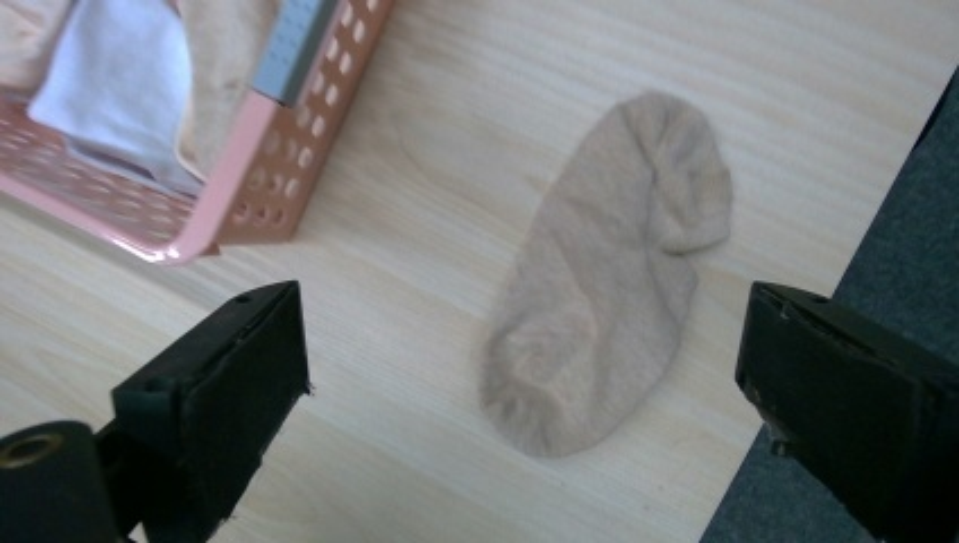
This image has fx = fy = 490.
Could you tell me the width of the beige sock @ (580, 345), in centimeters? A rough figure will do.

8cm.

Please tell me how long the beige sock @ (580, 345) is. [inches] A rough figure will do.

7in.

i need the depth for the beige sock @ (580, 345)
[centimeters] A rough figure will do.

23cm.

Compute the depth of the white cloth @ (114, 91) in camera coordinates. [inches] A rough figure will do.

9in.

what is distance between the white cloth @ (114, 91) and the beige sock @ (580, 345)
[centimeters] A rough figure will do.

24cm.

